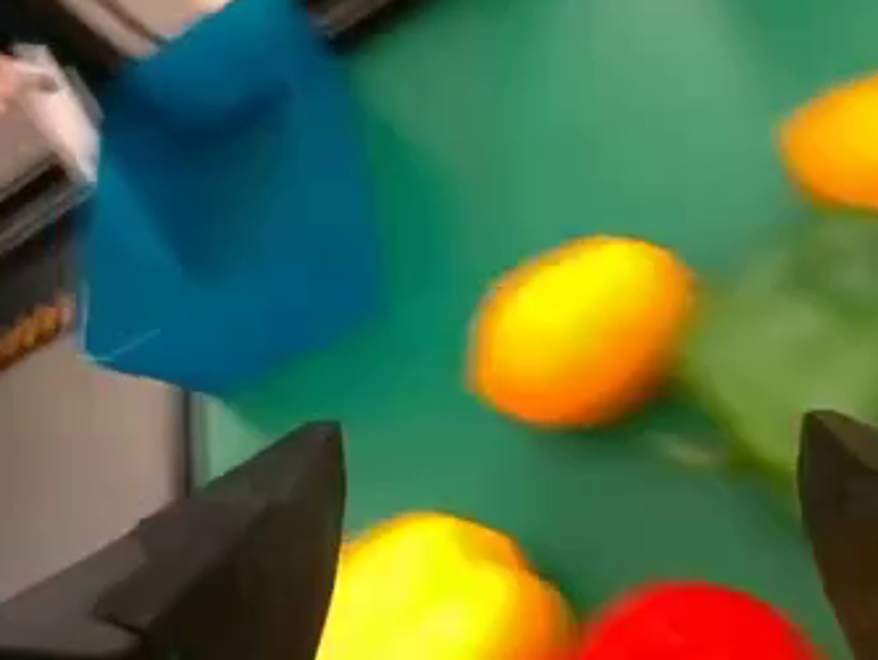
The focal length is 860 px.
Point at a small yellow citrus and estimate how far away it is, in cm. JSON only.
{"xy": [584, 314], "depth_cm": 27.1}
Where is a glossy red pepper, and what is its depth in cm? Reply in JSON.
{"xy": [695, 656], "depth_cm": 18.9}
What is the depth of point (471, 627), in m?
0.233
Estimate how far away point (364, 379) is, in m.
0.364
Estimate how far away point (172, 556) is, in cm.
7.0
